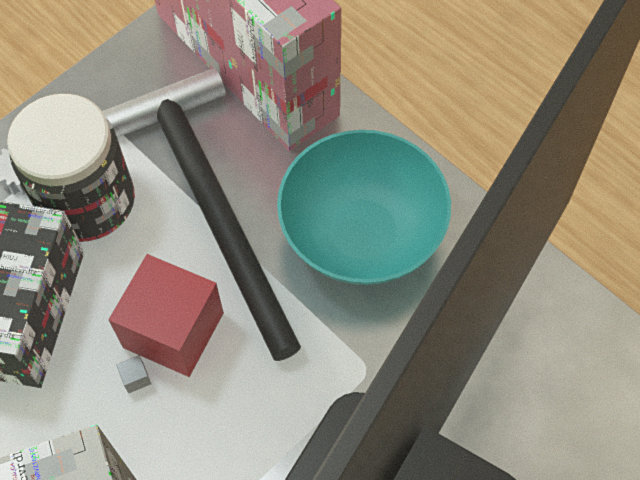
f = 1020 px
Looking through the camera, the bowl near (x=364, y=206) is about eighty-nine centimetres away.
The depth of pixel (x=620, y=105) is one hundred sixty-six centimetres.
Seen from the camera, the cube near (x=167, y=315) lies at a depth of seventy-eight centimetres.
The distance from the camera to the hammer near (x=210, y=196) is eighty-seven centimetres.
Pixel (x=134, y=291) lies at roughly seventy-nine centimetres from the camera.
